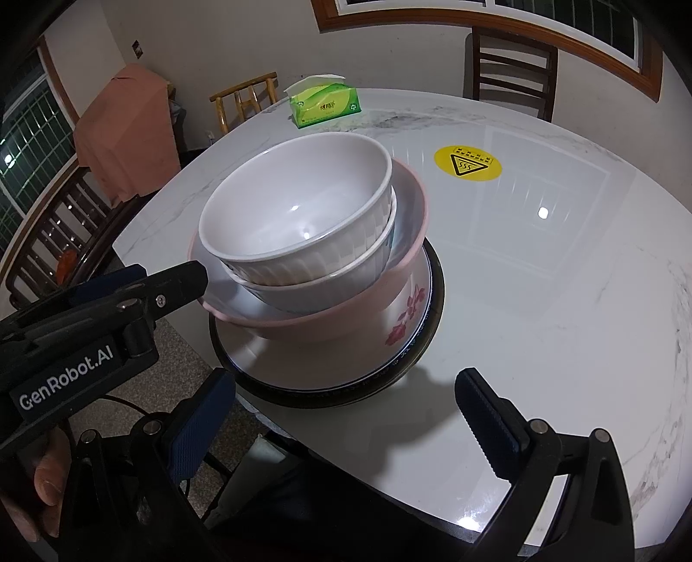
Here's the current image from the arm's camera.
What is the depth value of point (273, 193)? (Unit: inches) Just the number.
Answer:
7.0
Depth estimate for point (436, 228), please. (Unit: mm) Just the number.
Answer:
254
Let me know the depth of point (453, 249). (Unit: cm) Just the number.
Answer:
23.7
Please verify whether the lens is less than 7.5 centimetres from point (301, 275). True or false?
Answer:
False
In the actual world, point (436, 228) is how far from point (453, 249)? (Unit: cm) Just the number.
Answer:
3.1
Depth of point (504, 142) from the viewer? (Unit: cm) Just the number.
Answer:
33.0
